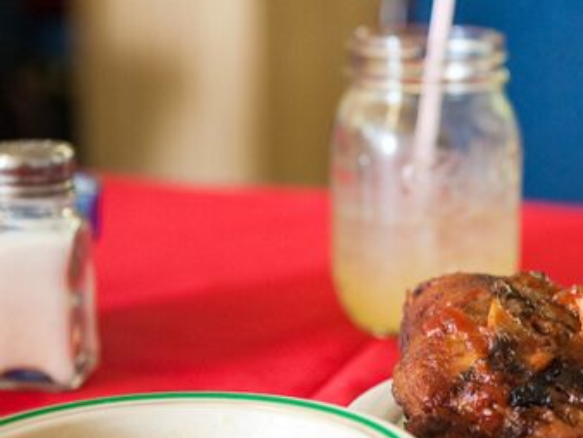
In real life, the glass mason jar seen at (414, 192) is about 13.3 centimeters long.
From the camera's viewpoint, the closer of the glass mason jar seen at (414, 192) and the charred chicken skin is the charred chicken skin.
The estimated distance from the glass mason jar seen at (414, 192) to the charred chicken skin seen at (537, 369) is 19.1 centimeters.
To fit around the glass mason jar seen at (414, 192), the fingers should spread 8.0 centimeters.
